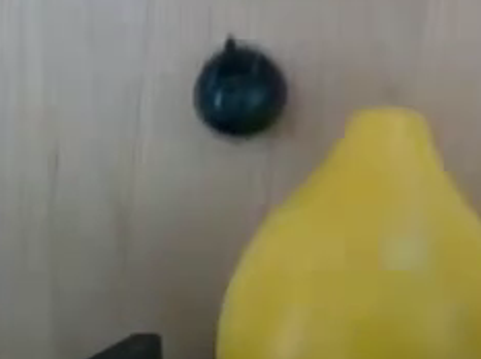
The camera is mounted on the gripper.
At what distance from the camera does the dark berry at [236, 91] appear? A rough figure will do. Tell me briefly. Answer: About 11 cm from the camera.
Quick check: how far is the dark berry at [236, 91] from the lemon at [372, 329]? A rough figure will do. Tell me briefly. Answer: Estimated: 5 cm.
